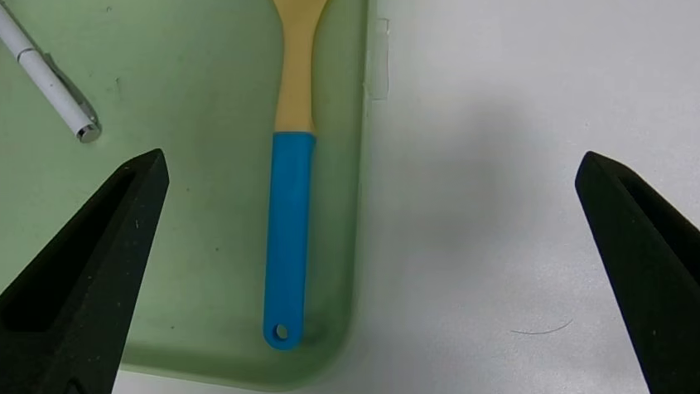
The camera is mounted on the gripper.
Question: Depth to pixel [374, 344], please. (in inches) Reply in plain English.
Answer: From where the picture was taken, pixel [374, 344] is about 8.0 in away.

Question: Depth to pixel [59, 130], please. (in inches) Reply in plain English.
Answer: From where the picture was taken, pixel [59, 130] is about 8.9 in away.

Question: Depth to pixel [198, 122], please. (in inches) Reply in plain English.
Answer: From where the picture was taken, pixel [198, 122] is about 8.4 in away.

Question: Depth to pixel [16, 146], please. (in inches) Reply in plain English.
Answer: From where the picture was taken, pixel [16, 146] is about 9.0 in away.

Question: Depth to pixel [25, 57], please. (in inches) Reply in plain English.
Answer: From where the picture was taken, pixel [25, 57] is about 8.6 in away.

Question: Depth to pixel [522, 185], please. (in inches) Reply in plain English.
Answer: From where the picture was taken, pixel [522, 185] is about 7.7 in away.

